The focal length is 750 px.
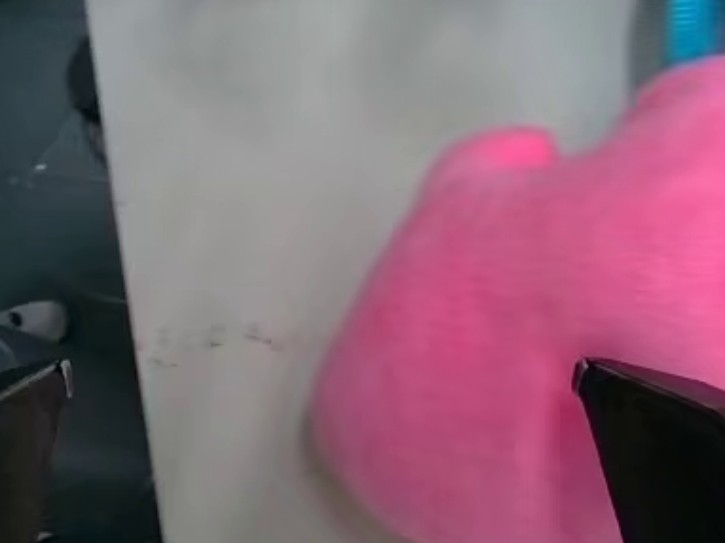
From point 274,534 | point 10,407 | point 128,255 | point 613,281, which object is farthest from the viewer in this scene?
point 128,255

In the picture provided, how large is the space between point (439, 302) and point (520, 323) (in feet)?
0.049

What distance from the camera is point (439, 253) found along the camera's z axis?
0.134 meters

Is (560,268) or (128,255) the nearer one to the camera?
(560,268)

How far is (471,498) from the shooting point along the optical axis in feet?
0.417

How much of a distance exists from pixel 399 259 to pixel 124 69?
17.6 centimetres

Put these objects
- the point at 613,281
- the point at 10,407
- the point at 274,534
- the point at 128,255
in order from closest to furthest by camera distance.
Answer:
the point at 10,407
the point at 613,281
the point at 274,534
the point at 128,255

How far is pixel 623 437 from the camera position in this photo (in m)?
0.095

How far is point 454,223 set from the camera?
5.37 inches

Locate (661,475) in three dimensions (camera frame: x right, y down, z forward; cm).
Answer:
(3.3, 2.3, 8.6)

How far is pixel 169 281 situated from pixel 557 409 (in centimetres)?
12.6

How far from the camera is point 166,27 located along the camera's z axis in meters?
0.285

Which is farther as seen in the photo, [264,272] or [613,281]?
[264,272]

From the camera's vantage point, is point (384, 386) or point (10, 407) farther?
point (384, 386)

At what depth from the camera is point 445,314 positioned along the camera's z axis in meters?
0.129

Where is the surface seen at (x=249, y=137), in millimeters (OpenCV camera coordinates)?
(-37, -43, 243)

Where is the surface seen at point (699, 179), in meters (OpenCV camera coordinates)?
(0.049, -0.013, 0.118)

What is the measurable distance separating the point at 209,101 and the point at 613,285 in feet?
0.585

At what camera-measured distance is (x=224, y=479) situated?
0.570 ft

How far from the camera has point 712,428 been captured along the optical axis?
78 mm

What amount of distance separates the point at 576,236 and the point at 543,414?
28 mm

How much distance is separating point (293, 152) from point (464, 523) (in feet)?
0.452

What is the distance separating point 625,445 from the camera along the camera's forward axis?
95 millimetres
